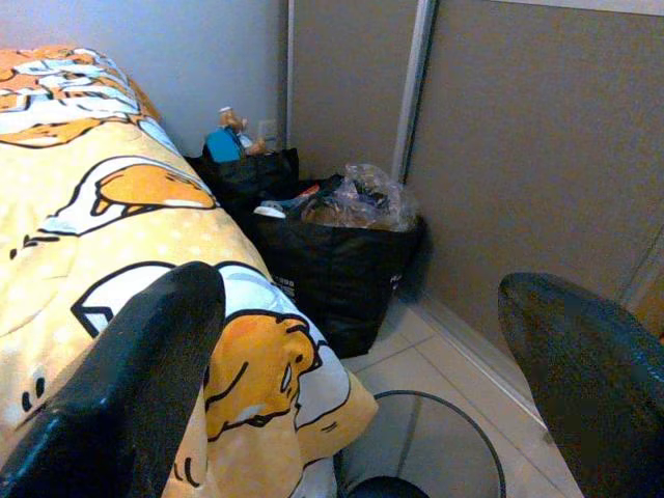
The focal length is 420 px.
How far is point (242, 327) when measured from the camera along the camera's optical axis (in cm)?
37.9

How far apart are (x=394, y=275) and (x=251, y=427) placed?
0.744 meters

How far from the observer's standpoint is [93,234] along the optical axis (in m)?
0.384

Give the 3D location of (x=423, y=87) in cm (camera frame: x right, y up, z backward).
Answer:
(22.6, 38.7, -102.3)

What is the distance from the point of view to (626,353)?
0.065m

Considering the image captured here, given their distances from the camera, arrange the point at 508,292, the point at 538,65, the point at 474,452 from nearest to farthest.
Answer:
the point at 508,292 < the point at 474,452 < the point at 538,65

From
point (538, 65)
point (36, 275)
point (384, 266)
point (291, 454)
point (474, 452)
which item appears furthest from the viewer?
point (384, 266)

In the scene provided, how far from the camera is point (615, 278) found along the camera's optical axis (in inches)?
29.93

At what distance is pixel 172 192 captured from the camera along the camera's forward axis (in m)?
0.475

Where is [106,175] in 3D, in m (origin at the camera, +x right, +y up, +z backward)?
(-0.250, 0.081, -0.474)

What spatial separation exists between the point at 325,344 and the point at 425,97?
0.769m

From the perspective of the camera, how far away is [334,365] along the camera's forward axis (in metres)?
0.475

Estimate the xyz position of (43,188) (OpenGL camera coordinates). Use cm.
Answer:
(-29.9, 6.3, -44.3)

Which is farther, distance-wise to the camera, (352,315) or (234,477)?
(352,315)

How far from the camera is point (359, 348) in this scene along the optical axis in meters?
1.108

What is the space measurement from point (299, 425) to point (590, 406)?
419 millimetres

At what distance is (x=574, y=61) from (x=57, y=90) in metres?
0.913

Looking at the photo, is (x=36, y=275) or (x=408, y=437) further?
(x=408, y=437)

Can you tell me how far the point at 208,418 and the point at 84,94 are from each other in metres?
0.652

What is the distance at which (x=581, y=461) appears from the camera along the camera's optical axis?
0.247 feet

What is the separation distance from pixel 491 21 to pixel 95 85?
2.566 ft

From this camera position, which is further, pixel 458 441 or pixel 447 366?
pixel 447 366

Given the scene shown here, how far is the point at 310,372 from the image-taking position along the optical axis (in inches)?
17.51
